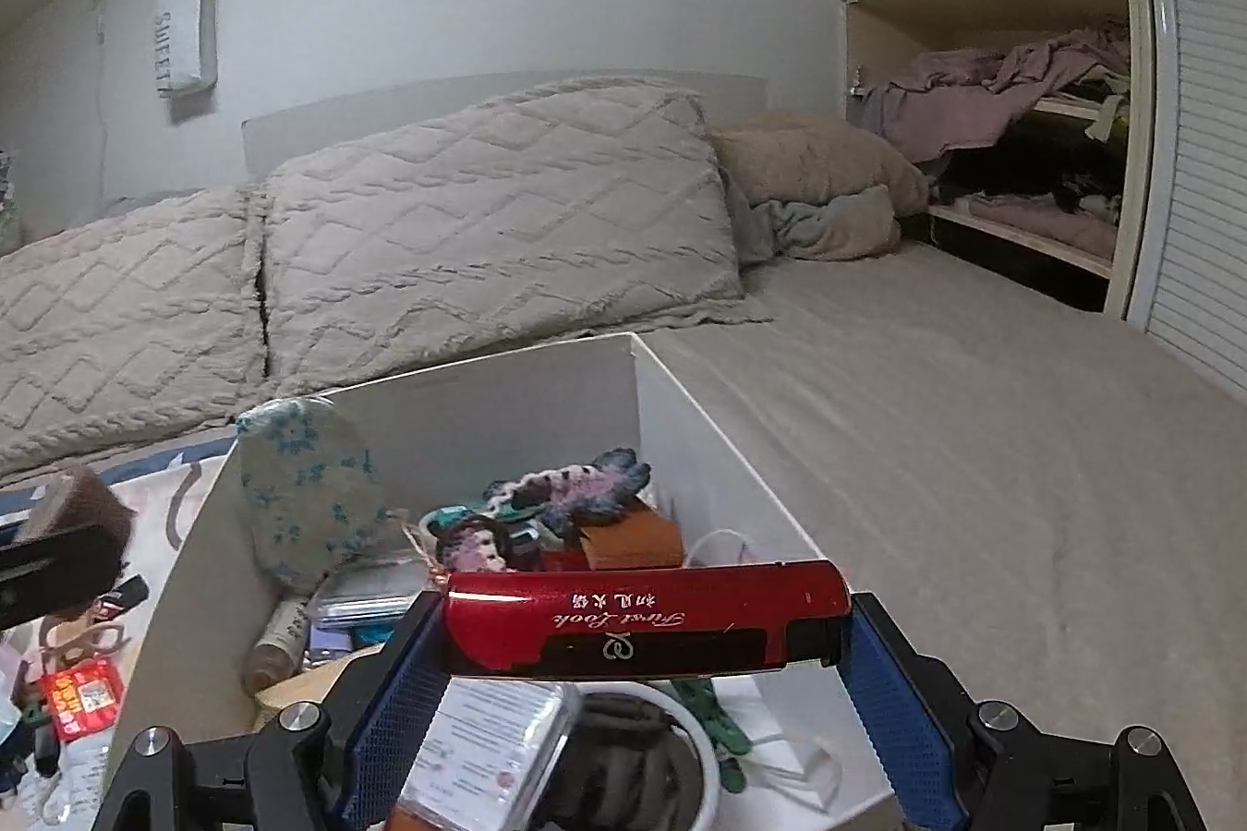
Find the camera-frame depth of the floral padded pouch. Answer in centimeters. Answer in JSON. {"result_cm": 28.3}
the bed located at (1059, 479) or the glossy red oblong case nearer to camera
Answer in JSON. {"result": "glossy red oblong case"}
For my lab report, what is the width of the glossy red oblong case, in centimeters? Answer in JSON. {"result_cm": 2.1}
